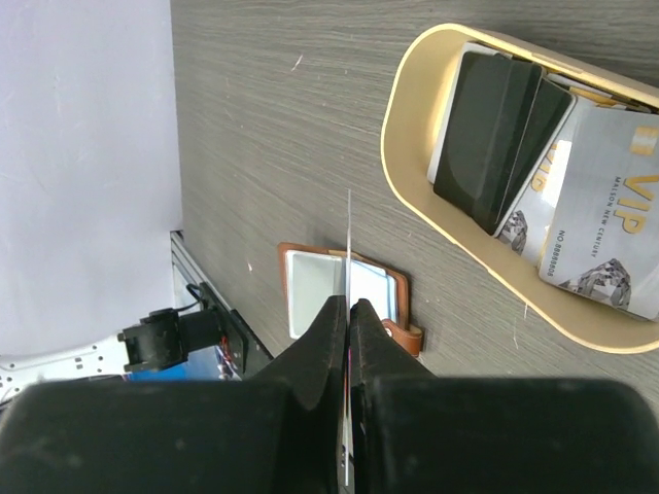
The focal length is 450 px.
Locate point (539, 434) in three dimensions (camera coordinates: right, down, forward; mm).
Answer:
(15, 13, 30)

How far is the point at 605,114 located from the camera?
18.2 cm

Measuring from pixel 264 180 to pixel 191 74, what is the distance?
0.284 meters

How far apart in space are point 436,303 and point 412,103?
0.142m

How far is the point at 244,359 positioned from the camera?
2.283ft

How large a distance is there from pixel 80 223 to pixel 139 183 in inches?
5.13

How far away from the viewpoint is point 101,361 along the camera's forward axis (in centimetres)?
65.2

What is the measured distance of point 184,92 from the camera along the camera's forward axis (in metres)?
0.745

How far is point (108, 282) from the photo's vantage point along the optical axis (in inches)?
37.23

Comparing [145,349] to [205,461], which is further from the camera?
[145,349]

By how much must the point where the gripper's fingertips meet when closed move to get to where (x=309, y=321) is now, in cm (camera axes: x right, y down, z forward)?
(-2.5, 5.2, 28.4)

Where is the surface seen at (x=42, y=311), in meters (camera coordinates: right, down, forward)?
(-0.562, 0.127, 0.902)

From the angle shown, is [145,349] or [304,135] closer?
[304,135]

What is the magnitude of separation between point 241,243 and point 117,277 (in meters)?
0.451

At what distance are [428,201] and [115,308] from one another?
0.891 m

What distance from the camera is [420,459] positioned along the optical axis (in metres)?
0.030

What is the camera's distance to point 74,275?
0.904m

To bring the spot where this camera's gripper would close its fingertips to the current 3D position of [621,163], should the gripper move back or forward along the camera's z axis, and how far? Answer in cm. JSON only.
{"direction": "forward", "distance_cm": 3.2}

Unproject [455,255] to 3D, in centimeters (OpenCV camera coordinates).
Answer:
(8.6, 0.6, 29.9)

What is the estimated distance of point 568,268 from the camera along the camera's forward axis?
0.208m

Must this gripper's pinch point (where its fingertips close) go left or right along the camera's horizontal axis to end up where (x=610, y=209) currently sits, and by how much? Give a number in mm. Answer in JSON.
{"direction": "right", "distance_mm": 117}

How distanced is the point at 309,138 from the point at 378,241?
0.135 m

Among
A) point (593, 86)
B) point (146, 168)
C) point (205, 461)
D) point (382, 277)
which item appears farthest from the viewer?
point (146, 168)

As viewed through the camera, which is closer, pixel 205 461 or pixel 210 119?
pixel 205 461

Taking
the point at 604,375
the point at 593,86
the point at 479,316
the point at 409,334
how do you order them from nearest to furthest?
the point at 593,86 < the point at 604,375 < the point at 479,316 < the point at 409,334

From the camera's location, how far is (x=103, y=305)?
0.961 m

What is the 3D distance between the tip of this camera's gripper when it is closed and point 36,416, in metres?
0.119
